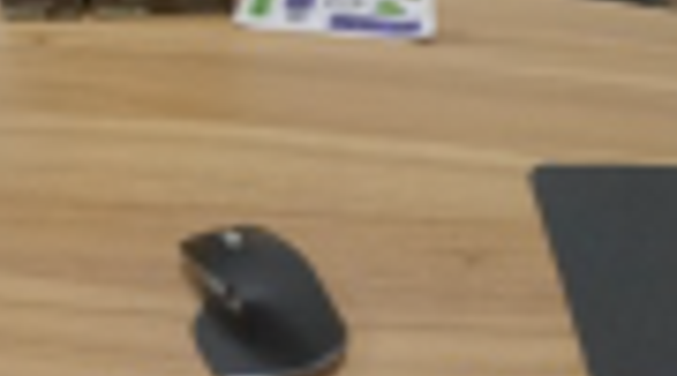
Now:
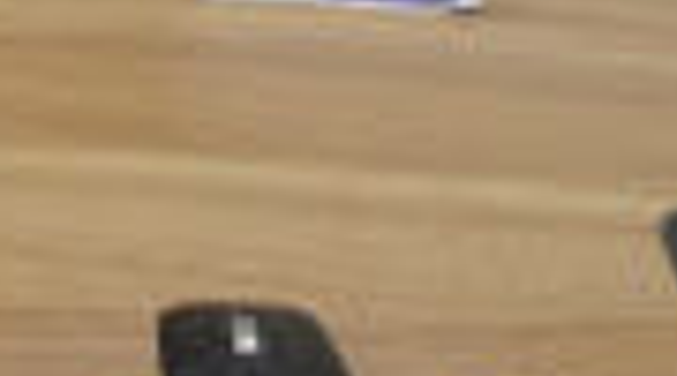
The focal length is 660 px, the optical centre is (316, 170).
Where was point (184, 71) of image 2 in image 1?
[239, 77]
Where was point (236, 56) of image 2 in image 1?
[272, 68]
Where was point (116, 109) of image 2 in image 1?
[198, 99]
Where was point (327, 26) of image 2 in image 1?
[331, 49]
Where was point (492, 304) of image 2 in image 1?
[413, 207]
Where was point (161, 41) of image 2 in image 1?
[223, 58]
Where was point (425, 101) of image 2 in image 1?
[388, 97]
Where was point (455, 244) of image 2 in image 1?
[395, 176]
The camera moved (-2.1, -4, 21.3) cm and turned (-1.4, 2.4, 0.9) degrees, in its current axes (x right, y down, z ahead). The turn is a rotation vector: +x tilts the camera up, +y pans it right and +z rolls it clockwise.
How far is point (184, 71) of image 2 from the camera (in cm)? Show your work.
In image 1: (239, 77)
Lens distortion: small
With the camera's turn undone = (239, 77) rotated by (1.4, -2.4, -0.9) degrees = (209, 61)
Parallax in x = 209 - 184 = 25 px
Pixels from centre = 209 - 316 = -107 px
Depth = (focal length · move right - pixels from centre · move ahead) / parallax = (660 · (-2.1) - (-107) · 21.3) / 25 = (-1386 - (-2279.1)) / 25 = 893.1 / 25 = 35.7 cm
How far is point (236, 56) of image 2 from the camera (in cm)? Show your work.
In image 1: (272, 68)
Lens distortion: small
With the camera's turn undone = (272, 68) rotated by (1.4, -2.4, -0.9) degrees = (242, 52)
Parallax in x = 242 - 236 = 6 px, too small to triangulate
Estimated depth ≈ 36.8 cm
